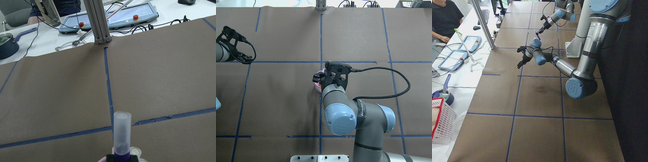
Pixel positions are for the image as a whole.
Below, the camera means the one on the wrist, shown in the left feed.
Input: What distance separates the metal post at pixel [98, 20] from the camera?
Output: 567 millimeters.
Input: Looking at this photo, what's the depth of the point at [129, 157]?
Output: 140 millimeters.
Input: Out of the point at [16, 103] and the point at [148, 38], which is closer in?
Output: The point at [16, 103].
